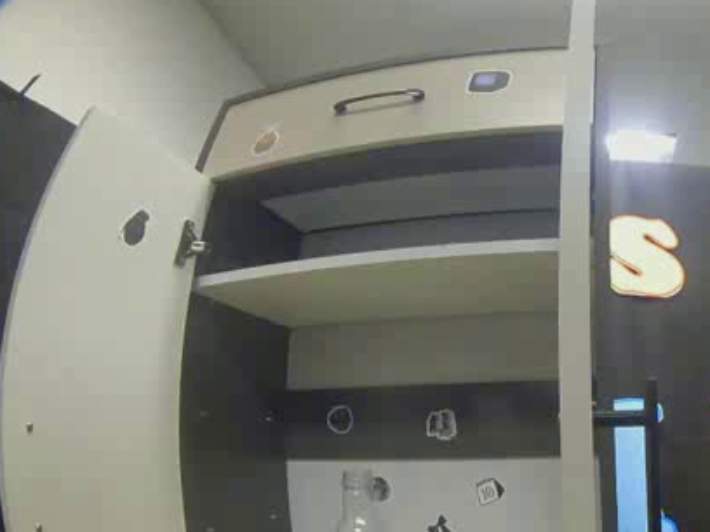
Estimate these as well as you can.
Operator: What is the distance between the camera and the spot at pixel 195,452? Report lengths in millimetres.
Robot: 670 mm
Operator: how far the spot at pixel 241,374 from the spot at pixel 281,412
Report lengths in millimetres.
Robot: 119 mm
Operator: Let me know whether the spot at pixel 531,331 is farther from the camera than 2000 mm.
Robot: no
